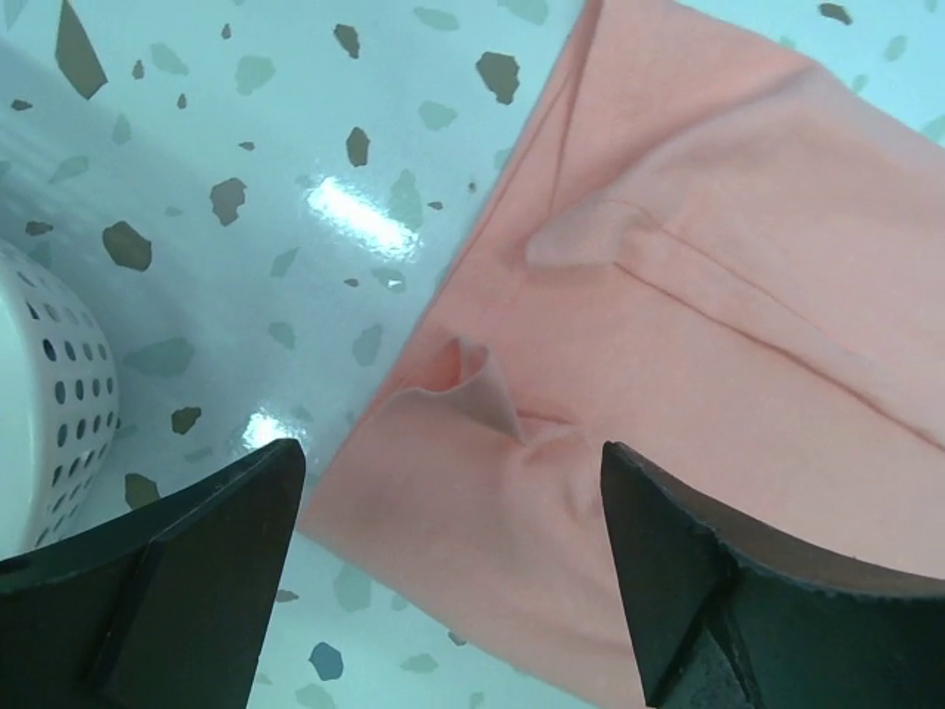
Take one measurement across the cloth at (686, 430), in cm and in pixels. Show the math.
Actual size ≈ 26.2 cm
Opposite edges: (546, 680), (869, 107)
Apparent size = √((869 - 546)² + (680 - 107)²) = 658 px
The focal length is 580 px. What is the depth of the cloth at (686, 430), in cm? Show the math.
Distance from the camera = focal length × actual size / apparent size = 580 × 26.2 / 658 = 23.1 cm
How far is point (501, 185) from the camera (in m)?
0.214
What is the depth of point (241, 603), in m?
0.108
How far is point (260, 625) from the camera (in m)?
0.118
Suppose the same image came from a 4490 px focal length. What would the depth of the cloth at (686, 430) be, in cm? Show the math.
Distance from the camera = focal length × actual size / apparent size = 4490 × 26.2 / 658 = 178.8 cm
